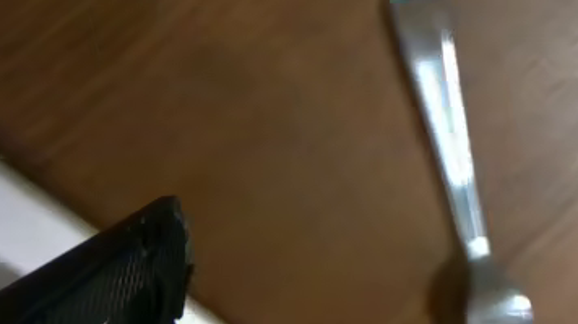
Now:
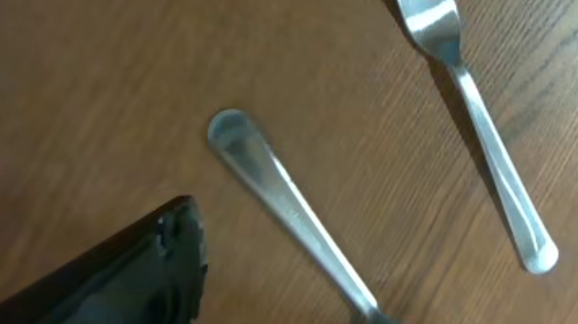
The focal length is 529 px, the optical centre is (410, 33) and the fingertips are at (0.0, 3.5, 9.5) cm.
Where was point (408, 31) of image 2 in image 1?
out of view
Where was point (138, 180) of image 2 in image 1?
[291, 24]
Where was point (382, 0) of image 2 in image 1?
out of view
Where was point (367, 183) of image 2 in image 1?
[522, 120]
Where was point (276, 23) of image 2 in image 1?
out of view
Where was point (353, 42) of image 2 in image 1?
out of view
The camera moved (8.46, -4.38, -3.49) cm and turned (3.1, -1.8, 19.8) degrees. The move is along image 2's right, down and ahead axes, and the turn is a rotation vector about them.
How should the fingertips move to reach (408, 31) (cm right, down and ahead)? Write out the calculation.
Match in image 1: out of view, so can't triangulate
Depth by eye ≈ 25.1 cm
Right of the camera = (x - centre x) · depth / focal length = (408 - 410) · 25.1 / 529 = -0.1 cm
Down from the camera = (y - centre y) · depth / focal length = (31 - 33) · 25.1 / 529 = -0.1 cm
Offset = (right, down, depth) - fingertips = (-0.1, -0.1, 25.1) - (0.0, 3.5, 9.5) = (-0.1, -3.6, 15.6) cm
Between the fingers? no
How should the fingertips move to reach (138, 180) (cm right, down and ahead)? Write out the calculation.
Match in image 1: (291, 24)
Lens distortion: small
Without the rotation = (291, 24) rotated by (-3.1, 1.8, -19.8) degrees = (317, 90)
Disparity in x = 317 - 138 = 179 px
Pixels from centre = 317 - 410 = -93 px
Depth = (focal length · move right - pixels from centre · move ahead) / disparity = (529 · 8.46 - (-93) · (-3.49)) / 179 = (4475.34 - 324.57) / 179 = 4150.77 / 179 = 23.2 cm
Right of the camera ≈ -12.1 cm
Down from the camera ≈ 6.5 cm
Offset = (right, down, depth) - fingertips = (-12.1, 6.5, 23.2) - (0.0, 3.5, 9.5) = (-12.1, 3.0, 13.7) cm
Between the fingers? no
